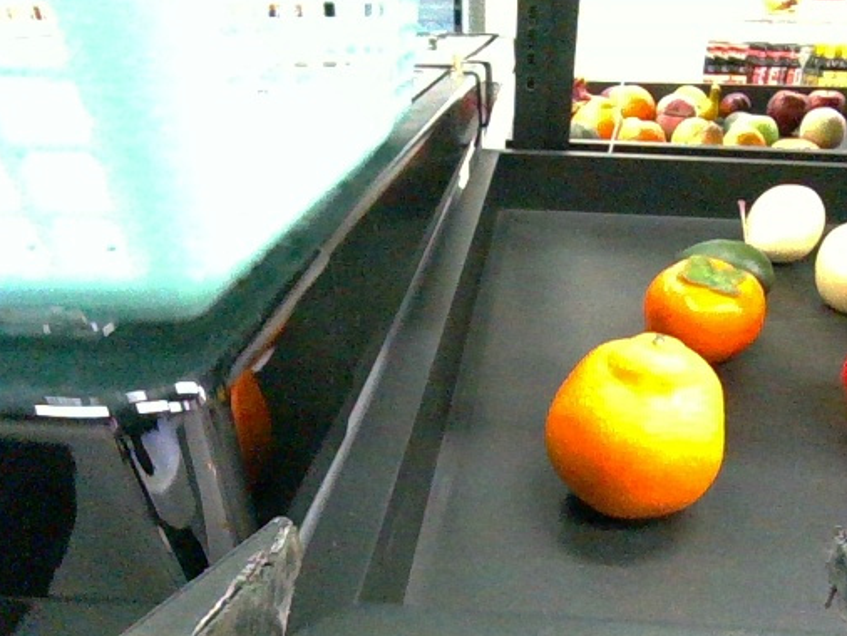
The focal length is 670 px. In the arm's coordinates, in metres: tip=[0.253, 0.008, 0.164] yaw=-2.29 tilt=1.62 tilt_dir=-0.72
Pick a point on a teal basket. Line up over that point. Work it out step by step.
Teal basket: pixel (188, 149)
Spot straight below the gripper: below the picture
Error right in the picture ≈ -0.084 m
Error up in the picture ≈ 0.087 m
Picture right, in the arm's axes = (cos(yaw), sin(yaw)) = (cos(-2.29), sin(-2.29)) = (-0.659, -0.752)
Picture up, in the arm's axes = (-sin(yaw), cos(yaw)) = (0.752, -0.659)
Move = error right × picture right + error up × picture up = -0.084 × (-0.659, -0.752) + 0.087 × (0.752, -0.659) = (0.121, 0.006) m
New position = tip + move = (0.253, 0.008) + (0.121, 0.006) = (0.374, 0.014) m
Distance to move = √(0.121² + 0.006²) = 0.121 m
Lined up before the move (within 0.02 m)? 0.121 ≥ 0.02, so no
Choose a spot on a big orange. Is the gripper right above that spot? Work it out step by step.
Big orange: pixel (633, 422)
Spot straight below the gripper: below the picture
Error right in the picture ≈ 0.056 m
Error up in the picture ≈ 0.194 m
Picture right, in the arm's axes = (cos(yaw), sin(yaw)) = (cos(-2.29), sin(-2.29)) = (-0.659, -0.752)
Picture up, in the arm's axes = (-sin(yaw), cos(yaw)) = (0.752, -0.659)
Move = error right × picture right + error up × picture up = 0.056 × (-0.659, -0.752) + 0.194 × (0.752, -0.659) = (0.109, -0.170) m
New position = tip + move = (0.253, 0.008) + (0.109, -0.170) = (0.362, -0.162) m
Distance to move = √(0.109² + (-0.170)²) = 0.202 m
Lined up (within 0.02 m)? 0.202 ≥ 0.02, so no
